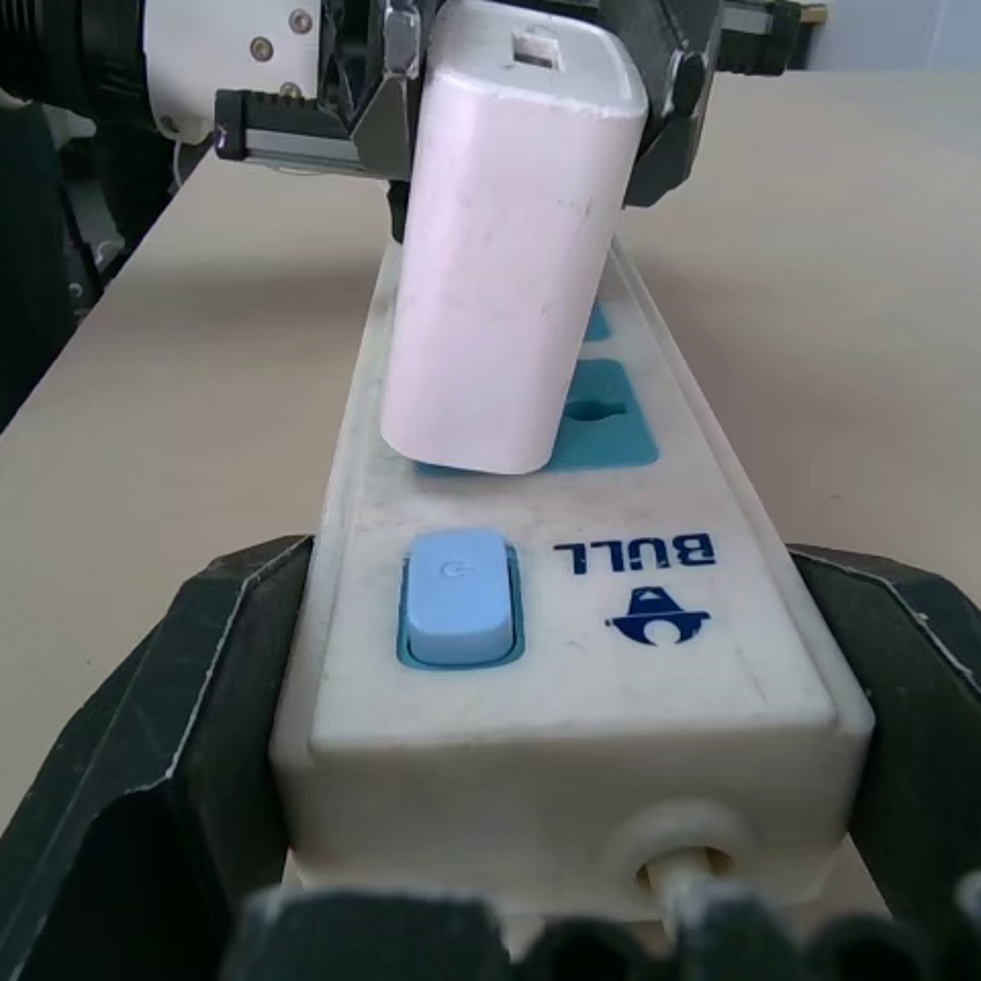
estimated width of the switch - 1.1 cm
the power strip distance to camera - 7.3 cm
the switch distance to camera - 7.9 cm
